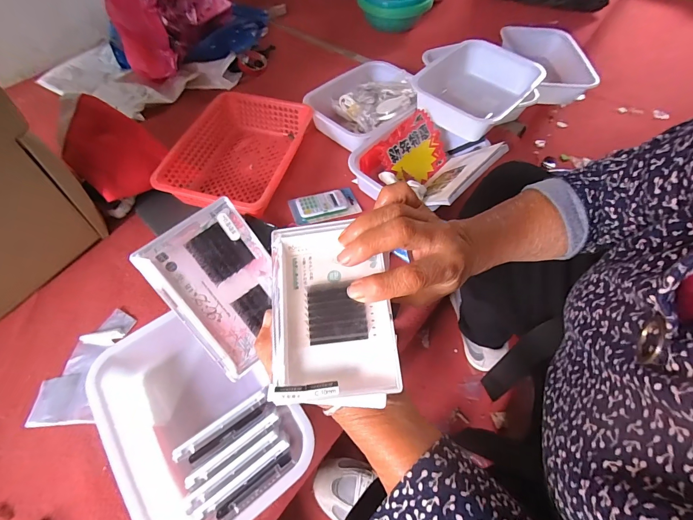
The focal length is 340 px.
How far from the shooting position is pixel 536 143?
113.9cm

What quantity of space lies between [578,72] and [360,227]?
1.03 metres

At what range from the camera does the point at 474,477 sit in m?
0.23

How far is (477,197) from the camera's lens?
0.47m

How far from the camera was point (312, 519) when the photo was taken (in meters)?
0.58

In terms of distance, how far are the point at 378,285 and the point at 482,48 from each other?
871 mm

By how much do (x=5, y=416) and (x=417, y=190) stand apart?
29.07 inches

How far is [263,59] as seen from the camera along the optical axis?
1.00 meters

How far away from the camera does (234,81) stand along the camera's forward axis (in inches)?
36.95

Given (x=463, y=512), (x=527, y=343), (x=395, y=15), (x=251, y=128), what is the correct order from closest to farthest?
(x=463, y=512), (x=527, y=343), (x=251, y=128), (x=395, y=15)

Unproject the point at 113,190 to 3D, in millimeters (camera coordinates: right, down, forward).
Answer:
(-430, -128, 624)

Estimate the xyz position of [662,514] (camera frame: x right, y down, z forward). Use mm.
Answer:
(139, 112, 148)

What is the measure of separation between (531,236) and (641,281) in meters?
0.11

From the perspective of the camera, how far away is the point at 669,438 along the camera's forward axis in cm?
17.4

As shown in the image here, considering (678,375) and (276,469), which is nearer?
(678,375)

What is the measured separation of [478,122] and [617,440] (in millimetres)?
617

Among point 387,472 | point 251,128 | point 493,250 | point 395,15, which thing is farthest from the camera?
point 395,15

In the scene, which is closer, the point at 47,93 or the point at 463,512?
the point at 463,512

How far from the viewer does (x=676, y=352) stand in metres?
0.18

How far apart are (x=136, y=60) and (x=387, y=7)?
2.404 feet

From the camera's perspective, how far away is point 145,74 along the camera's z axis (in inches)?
34.88

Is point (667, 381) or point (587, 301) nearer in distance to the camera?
point (667, 381)

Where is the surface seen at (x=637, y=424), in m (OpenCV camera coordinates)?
(0.166, 0.094, 0.193)
